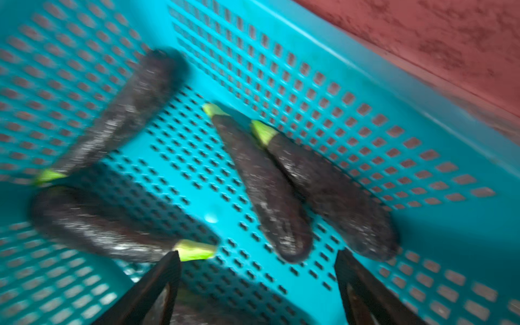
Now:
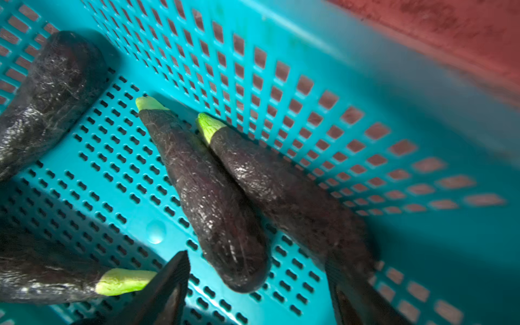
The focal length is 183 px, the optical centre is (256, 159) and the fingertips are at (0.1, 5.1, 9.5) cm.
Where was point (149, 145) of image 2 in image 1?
[209, 142]
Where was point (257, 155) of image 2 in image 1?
[306, 156]
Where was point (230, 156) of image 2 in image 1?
[284, 155]
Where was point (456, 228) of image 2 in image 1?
[462, 216]
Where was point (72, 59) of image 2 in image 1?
[161, 70]
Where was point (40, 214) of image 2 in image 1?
[117, 192]
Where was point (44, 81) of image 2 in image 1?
[142, 86]
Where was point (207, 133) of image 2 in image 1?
[264, 136]
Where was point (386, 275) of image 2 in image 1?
[405, 256]
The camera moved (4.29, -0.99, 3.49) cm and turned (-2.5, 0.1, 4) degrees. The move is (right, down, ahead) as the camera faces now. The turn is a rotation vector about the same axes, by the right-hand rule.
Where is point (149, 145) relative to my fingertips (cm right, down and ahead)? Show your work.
Same point in image 1: (209, 142)
Lens distortion: small
Without the rotation = (209, 142) rotated by (2.5, -0.1, -4) degrees = (207, 137)
Shift in x = 207 − 149 = 58 px
Pixels from centre = 207 − 256 = -49 px
Depth = (focal length × move right − pixels from centre × move ahead) / shift = (183 × 4.29 − (-49) × 3.49) / 58 = (785.07 − (-171.01)) / 58 = 956.08 / 58 = 16.5 cm
Right of the camera = (x − centre x) × depth / focal length = (149 − 256) × 16.5 / 183 = -9.6 cm
Down from the camera = (y − centre y) × depth / focal length = (145 − 159) × 16.5 / 183 = -1.3 cm
Offset = (right, down, depth) − fingertips = (-9.6, -1.3, 16.5) − (0.1, 5.1, 9.5) = (-9.7, -6.4, 7.0) cm
Between the fingers? no
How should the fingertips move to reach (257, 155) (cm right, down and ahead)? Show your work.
Same point in image 1: (306, 156)
Lens distortion: small
Without the rotation = (306, 156) rotated by (2.5, -0.1, -4) degrees = (305, 145)
Shift in x = 305 − 257 = 48 px
Pixels from centre = 305 − 256 = 49 px
Depth = (focal length × move right − pixels from centre × move ahead) / shift = (183 × 4.29 − 49 × 3.49) / 48 = (785.07 − 171.01) / 48 = 614.06 / 48 = 12.8 cm
Right of the camera = (x − centre x) × depth / focal length = (257 − 256) × 12.8 / 183 = 0.1 cm
Down from the camera = (y − centre y) × depth / focal length = (155 − 159) × 12.8 / 183 = -0.3 cm
Offset = (right, down, depth) − fingertips = (0.1, -0.3, 12.8) − (0.1, 5.1, 9.5) = (0.0, -5.4, 3.3) cm
Between the fingers? no
